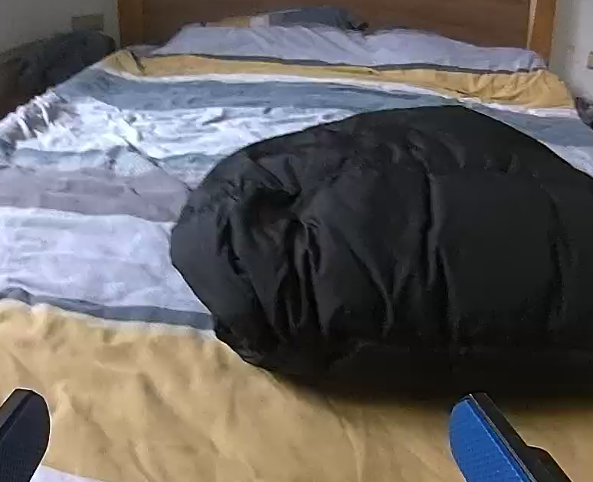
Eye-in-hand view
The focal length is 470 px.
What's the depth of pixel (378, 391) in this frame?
about 38.9 centimetres
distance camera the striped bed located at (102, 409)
about 34.6 centimetres
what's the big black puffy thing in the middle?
looks like a bundled-up puffer jacket
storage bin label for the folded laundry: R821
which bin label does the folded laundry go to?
R821
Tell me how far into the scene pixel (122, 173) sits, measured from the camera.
about 74.4 centimetres
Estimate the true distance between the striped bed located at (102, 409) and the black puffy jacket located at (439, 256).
about 29.6 centimetres
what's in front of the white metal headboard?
the headboard is brown wood, not white metal
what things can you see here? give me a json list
["bed", "striped bedding", "black puffy jacket", "pillows", "wooden headboard", "gripper fingers"]
